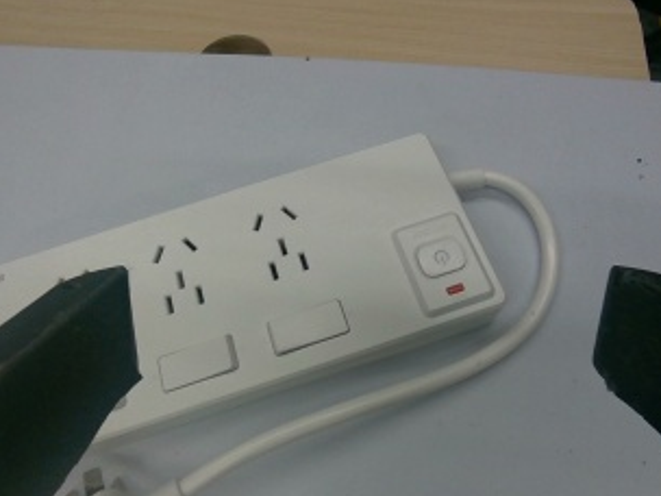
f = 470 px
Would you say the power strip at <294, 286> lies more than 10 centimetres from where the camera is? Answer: Yes
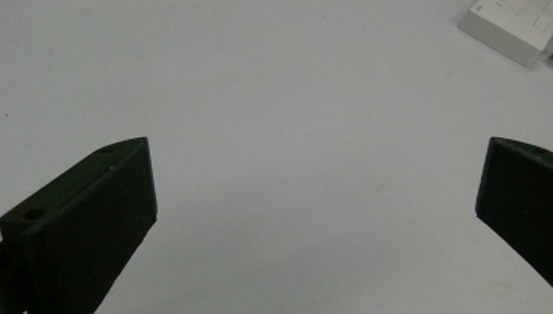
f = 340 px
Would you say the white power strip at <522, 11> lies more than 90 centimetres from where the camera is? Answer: No
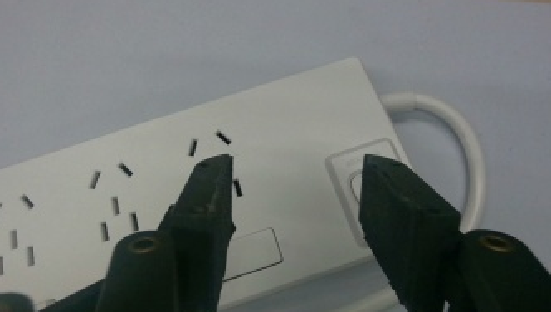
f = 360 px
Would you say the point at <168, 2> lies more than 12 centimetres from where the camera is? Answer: Yes
